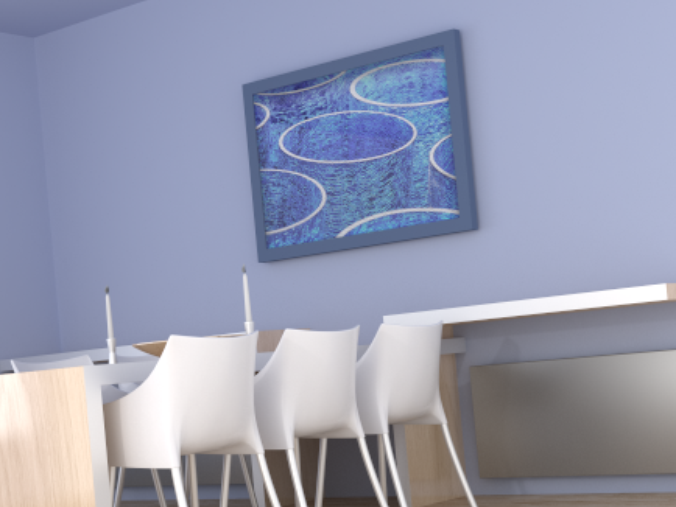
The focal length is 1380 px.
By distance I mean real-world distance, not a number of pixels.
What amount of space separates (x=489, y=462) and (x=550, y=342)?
60 centimetres

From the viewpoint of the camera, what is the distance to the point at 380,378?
211 inches

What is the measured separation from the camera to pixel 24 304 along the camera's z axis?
7729mm

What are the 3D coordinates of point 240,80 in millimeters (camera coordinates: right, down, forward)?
(-498, -882, 7104)

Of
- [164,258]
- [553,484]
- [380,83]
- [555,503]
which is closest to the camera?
[555,503]

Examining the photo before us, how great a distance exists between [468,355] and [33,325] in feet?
9.03

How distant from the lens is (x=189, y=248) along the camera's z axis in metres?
7.31

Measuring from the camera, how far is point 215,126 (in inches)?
283

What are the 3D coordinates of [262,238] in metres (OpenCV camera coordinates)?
(-0.38, -0.07, 6.92)

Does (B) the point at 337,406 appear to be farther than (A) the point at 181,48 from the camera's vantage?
No

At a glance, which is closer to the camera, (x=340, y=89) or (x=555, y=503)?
(x=555, y=503)

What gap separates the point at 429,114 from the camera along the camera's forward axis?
6.33 meters

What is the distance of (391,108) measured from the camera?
646cm

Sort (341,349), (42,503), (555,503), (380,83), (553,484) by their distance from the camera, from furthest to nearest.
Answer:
(380,83)
(553,484)
(555,503)
(341,349)
(42,503)

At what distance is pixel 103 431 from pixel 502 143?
253 centimetres

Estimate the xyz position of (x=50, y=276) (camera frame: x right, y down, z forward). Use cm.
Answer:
(-166, 13, 791)

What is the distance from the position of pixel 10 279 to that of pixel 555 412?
331 cm

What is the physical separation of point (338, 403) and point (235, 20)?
274cm

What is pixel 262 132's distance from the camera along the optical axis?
6.92m

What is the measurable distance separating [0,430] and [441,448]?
7.24 ft

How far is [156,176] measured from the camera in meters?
7.46

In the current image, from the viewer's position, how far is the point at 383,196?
6.48 metres

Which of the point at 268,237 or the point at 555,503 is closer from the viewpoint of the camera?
the point at 555,503
